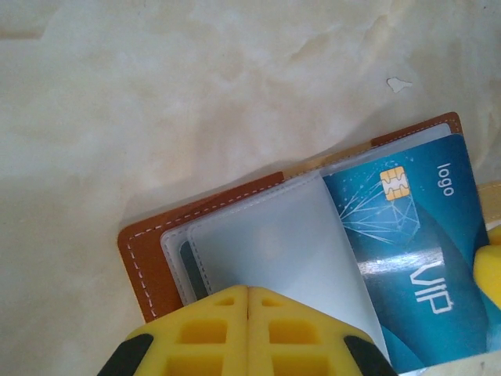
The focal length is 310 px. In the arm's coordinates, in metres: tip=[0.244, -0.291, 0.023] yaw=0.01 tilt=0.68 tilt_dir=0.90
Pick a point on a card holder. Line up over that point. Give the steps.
Card holder: at (279, 240)
Spot straight below the gripper: (233, 294)
Error right in the image ≈ 0.010 m
Error up in the image ≈ 0.019 m
Image right, in the arm's axes = (cos(yaw), sin(yaw)) = (cos(0.01), sin(0.01)) = (1.000, 0.010)
Image up, in the arm's axes = (-sin(yaw), cos(yaw)) = (-0.010, 1.000)
Move = error right × image right + error up × image up = 0.010 × (1.000, 0.010) + 0.019 × (-0.010, 1.000) = (0.010, 0.019) m
New position = tip + move = (0.244, -0.291) + (0.010, 0.019) = (0.254, -0.272) m
Length of the move = √(0.010² + 0.019²) = 0.021 m
Lined up already (within 0.02 m)? 0.021 ≥ 0.02, so no
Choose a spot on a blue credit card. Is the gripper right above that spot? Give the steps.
Blue credit card: at (408, 205)
Spot straight below the gripper: (233, 294)
Error right in the image ≈ 0.058 m
Error up in the image ≈ 0.030 m
Image right, in the arm's axes = (cos(yaw), sin(yaw)) = (cos(0.01), sin(0.01)) = (1.000, 0.010)
Image up, in the arm's axes = (-sin(yaw), cos(yaw)) = (-0.010, 1.000)
Move = error right × image right + error up × image up = 0.058 × (1.000, 0.010) + 0.030 × (-0.010, 1.000) = (0.058, 0.031) m
New position = tip + move = (0.244, -0.291) + (0.058, 0.031) = (0.302, -0.260) m
Length of the move = √(0.058² + 0.031²) = 0.066 m
Lined up (within 0.02 m)? 0.066 ≥ 0.02, so no
